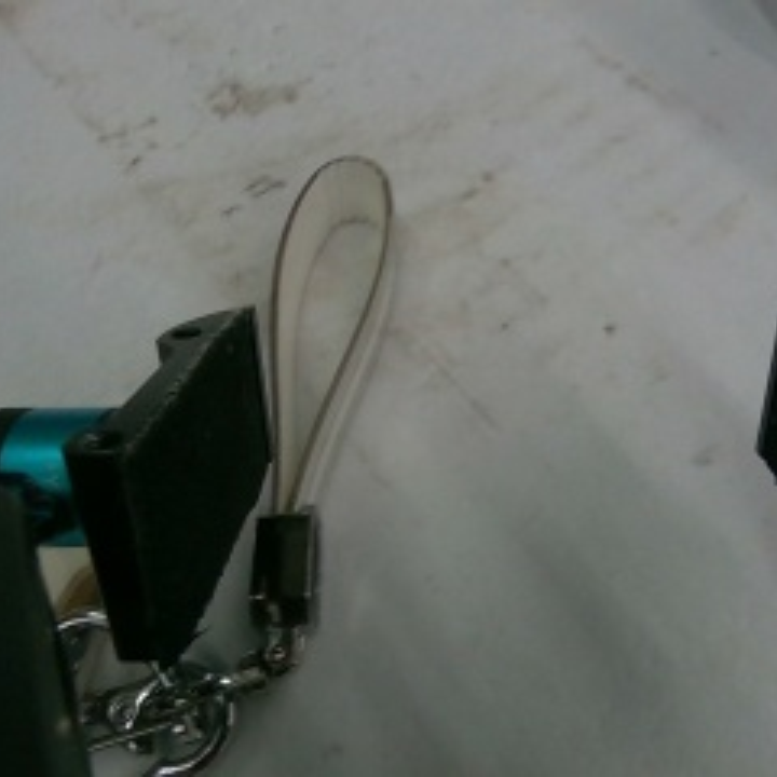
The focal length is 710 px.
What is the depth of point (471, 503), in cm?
12.3
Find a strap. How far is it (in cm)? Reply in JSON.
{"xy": [348, 199], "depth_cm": 15.6}
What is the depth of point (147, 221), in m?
0.150
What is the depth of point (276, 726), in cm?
10.4
